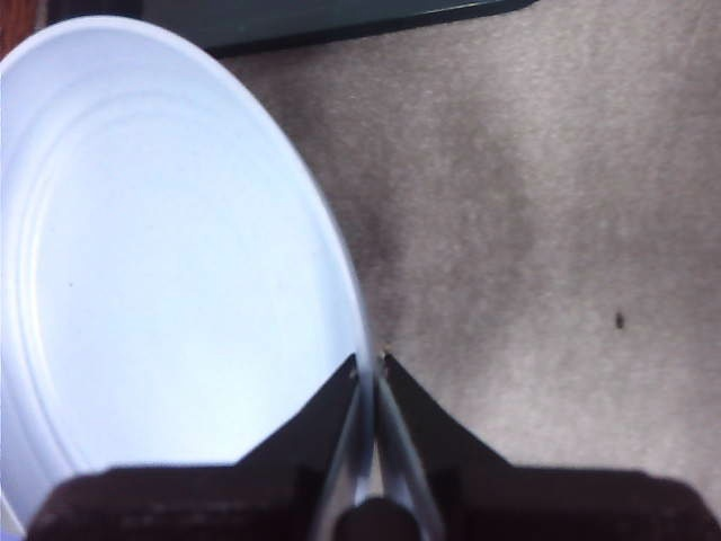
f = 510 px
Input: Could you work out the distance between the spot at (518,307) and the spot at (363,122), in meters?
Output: 0.099 m
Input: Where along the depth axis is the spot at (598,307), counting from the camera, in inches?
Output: 6.9 in
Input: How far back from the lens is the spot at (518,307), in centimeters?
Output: 18.7 cm
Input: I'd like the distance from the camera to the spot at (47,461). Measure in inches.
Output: 8.0 in
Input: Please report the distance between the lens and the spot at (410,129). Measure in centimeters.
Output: 20.5 cm
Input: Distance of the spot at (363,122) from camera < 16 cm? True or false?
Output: false
